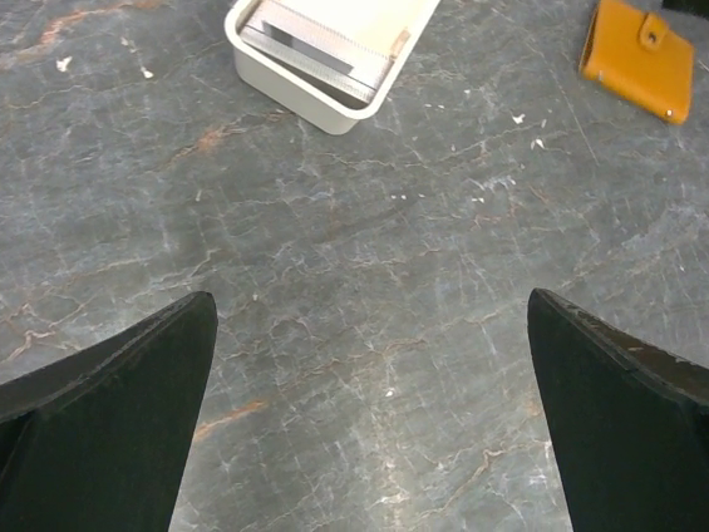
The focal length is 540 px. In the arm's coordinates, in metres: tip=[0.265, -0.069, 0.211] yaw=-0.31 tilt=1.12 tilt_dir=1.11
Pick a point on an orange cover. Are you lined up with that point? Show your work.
Orange cover: at (635, 54)
Where the gripper would land if it went straight down: (281, 330)
Gap right in the image ≈ 0.284 m
Gap up in the image ≈ 0.224 m
Image right, in the arm's axes = (cos(yaw), sin(yaw)) = (cos(-0.31), sin(-0.31)) = (0.952, -0.305)
Image up, in the arm's axes = (-sin(yaw), cos(yaw)) = (0.305, 0.952)
Move = gap right × image right + gap up × image up = 0.284 × (0.952, -0.305) + 0.224 × (0.305, 0.952) = (0.339, 0.127) m
New position = tip + move = (0.265, -0.069) + (0.339, 0.127) = (0.604, 0.058) m
Length of the move = √(0.339² + 0.127²) = 0.362 m
Lined up (within 0.02 m)? 0.362 ≥ 0.02, so no
